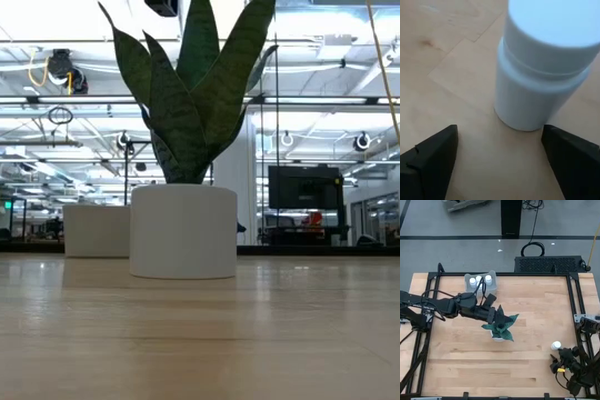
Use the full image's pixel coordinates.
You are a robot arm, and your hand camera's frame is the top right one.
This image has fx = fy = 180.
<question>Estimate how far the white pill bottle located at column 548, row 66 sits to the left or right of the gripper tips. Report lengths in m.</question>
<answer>0.010 m to the right</answer>
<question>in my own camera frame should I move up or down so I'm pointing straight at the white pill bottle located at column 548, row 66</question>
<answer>Up</answer>
